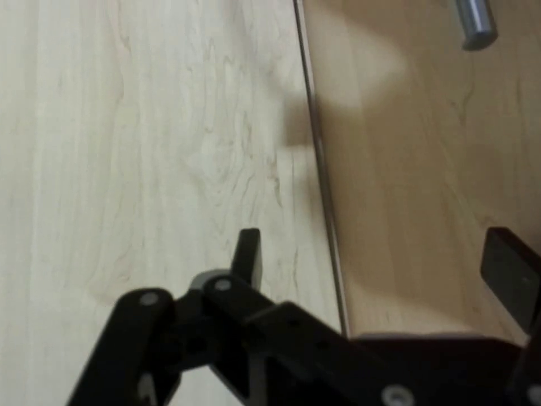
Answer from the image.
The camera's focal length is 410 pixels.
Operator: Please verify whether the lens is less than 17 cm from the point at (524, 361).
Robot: Yes.
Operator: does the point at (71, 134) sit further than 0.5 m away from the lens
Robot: No.
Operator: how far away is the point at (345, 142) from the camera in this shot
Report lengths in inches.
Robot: 13.0 in.
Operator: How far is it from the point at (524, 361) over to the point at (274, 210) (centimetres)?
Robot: 25.8 cm.
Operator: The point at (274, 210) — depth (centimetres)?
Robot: 32.8 cm.
